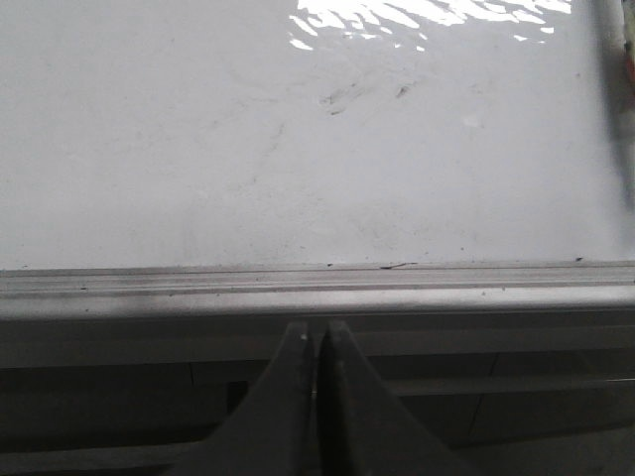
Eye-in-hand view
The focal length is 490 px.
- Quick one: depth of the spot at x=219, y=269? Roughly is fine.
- About 19cm
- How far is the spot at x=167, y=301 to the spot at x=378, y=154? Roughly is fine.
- About 10cm
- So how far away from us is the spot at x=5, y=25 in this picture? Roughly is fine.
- About 20cm
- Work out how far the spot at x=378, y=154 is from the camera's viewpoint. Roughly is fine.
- About 21cm
